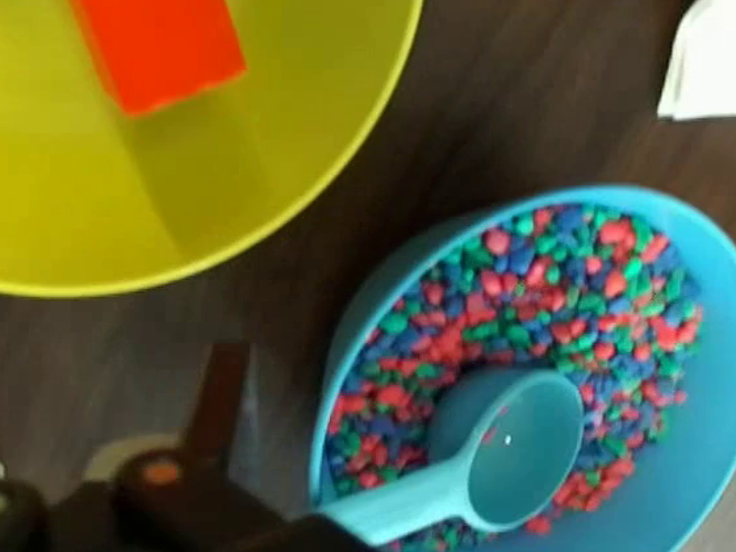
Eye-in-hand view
farther item, the point at (239, 241) vs the point at (521, 402): The point at (521, 402)
the teal scoop at (529, 454) depth from viewpoint: 357 mm
the point at (605, 427) camera range: 373 mm
measured depth of the point at (296, 373): 360 mm
camera range to the point at (418, 379): 332 mm
the point at (492, 92) camera depth: 348 mm
viewer distance to the point at (451, 195): 358 mm
